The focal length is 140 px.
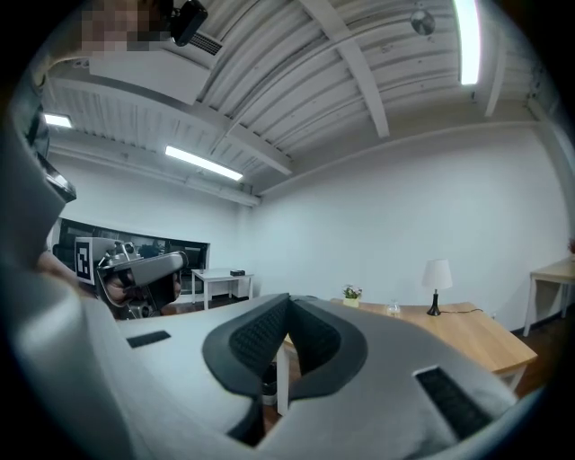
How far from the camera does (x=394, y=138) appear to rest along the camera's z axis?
1.04 m

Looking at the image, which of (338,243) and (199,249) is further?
(199,249)

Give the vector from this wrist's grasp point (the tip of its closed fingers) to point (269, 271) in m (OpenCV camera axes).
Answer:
(-0.278, 0.710, 2.092)

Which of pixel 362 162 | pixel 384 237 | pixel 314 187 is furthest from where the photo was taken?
pixel 314 187

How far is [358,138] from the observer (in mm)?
1342

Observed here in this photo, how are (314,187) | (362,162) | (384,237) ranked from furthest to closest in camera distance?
(314,187) > (362,162) > (384,237)

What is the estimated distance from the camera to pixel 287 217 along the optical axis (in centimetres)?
209.1

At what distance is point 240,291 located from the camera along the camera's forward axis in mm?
2439

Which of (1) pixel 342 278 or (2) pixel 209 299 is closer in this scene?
(1) pixel 342 278

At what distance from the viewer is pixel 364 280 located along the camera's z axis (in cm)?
124.8

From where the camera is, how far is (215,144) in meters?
1.60

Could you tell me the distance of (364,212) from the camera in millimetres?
1336

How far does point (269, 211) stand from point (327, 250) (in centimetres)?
125.9

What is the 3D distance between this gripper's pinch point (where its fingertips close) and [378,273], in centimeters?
144.9

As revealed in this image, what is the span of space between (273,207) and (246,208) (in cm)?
79.9

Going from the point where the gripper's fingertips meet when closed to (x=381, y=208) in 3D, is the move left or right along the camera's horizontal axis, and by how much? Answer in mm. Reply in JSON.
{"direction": "right", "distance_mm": 949}

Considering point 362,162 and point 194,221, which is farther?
point 194,221

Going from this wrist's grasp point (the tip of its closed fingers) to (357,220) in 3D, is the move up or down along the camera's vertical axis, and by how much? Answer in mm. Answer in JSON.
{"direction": "up", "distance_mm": 110}

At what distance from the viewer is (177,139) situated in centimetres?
146.2

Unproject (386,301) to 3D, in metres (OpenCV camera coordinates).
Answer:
(0.973, 0.739, 1.063)

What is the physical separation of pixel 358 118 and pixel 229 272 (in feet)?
9.44

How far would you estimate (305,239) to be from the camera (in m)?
1.82

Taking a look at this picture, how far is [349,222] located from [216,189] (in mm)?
2046

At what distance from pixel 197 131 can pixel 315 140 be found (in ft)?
5.26

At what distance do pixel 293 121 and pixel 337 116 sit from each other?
0.52 metres

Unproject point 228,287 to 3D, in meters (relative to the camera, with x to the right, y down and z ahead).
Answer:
(-1.223, 1.282, 2.600)

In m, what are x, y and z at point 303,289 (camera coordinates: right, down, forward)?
(0.215, 0.853, 1.722)
